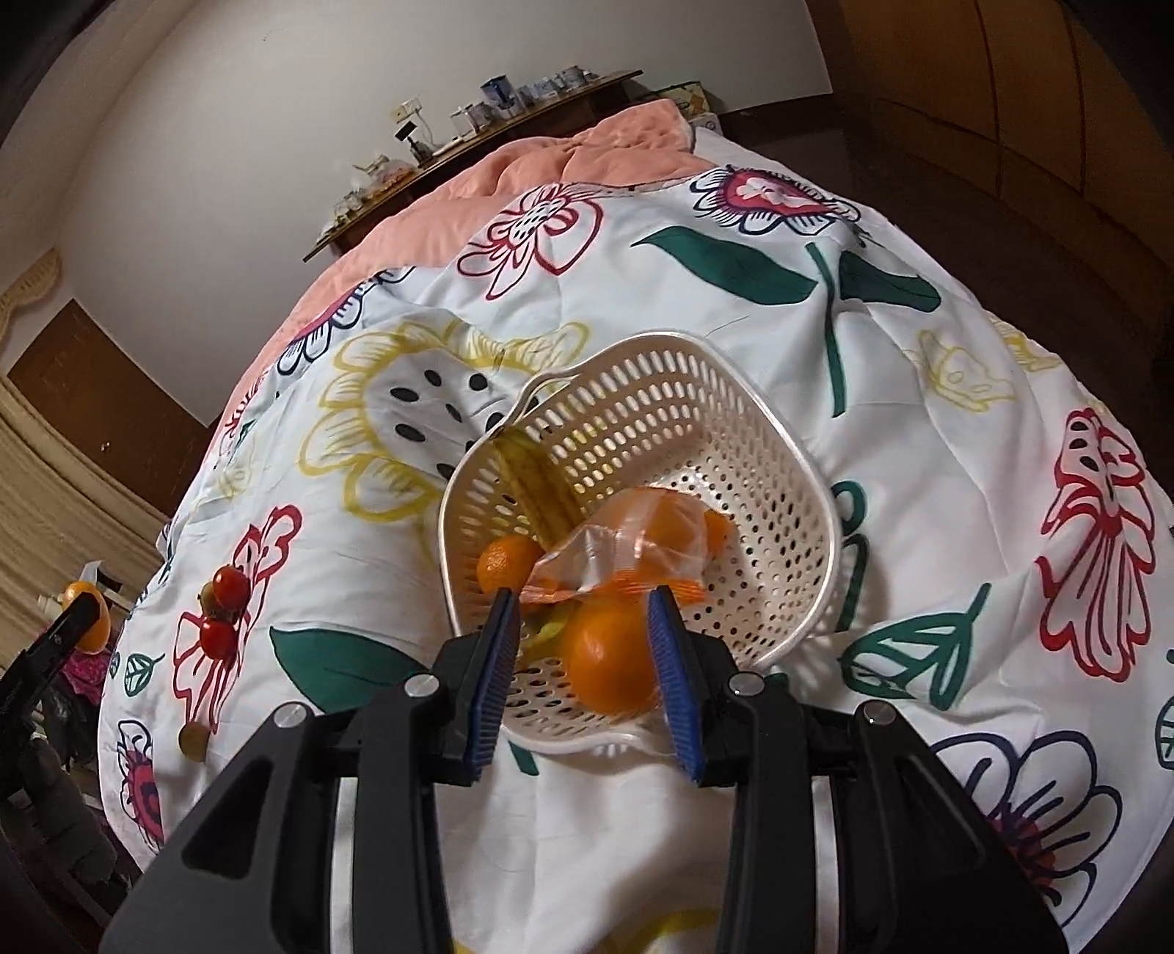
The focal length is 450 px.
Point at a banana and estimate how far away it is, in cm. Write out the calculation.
Location: (525, 469)
Edge pixels: (513, 496), (560, 470)
Span in pixels = √((560 − 513)² + (496 − 470)²) = 54 px
Actual span ≈ 2.8 cm
Distance from the camera = focal length × actual span ÷ span in pixels = 450 × 2.8 ÷ 54 = 23.3 cm
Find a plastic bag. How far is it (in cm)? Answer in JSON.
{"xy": [624, 550], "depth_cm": 18.4}
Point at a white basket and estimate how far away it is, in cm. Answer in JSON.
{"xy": [778, 469], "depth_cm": 17.1}
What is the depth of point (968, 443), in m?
0.17
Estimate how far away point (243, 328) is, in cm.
250.8
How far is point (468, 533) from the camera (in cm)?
23.6
